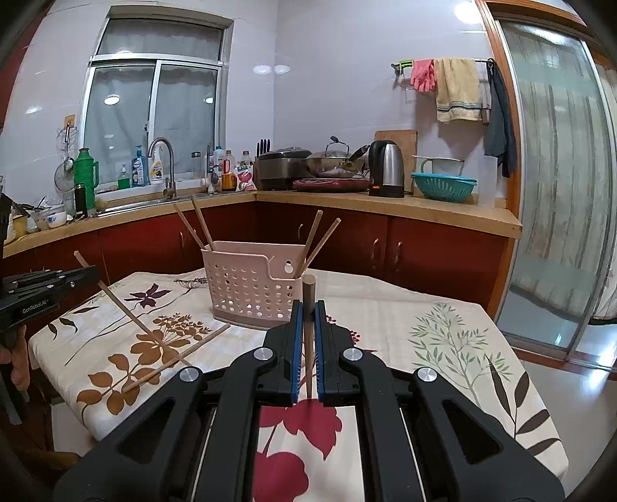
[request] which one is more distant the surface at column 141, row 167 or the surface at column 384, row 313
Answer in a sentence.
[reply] Between the surface at column 141, row 167 and the surface at column 384, row 313, the one lying at greater depth is the surface at column 141, row 167.
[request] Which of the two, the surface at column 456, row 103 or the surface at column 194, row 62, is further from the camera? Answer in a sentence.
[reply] Of the surface at column 456, row 103 and the surface at column 194, row 62, the one with the larger depth is the surface at column 194, row 62.
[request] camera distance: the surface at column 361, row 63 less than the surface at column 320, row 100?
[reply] Yes
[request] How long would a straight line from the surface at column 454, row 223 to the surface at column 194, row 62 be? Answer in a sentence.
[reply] distance from the surface at column 454, row 223 to the surface at column 194, row 62 is roughly 198 cm
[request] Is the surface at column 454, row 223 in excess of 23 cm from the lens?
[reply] Yes
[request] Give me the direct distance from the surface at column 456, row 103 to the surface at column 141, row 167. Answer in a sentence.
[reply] The distance separating the surface at column 456, row 103 and the surface at column 141, row 167 is roughly 174 cm.
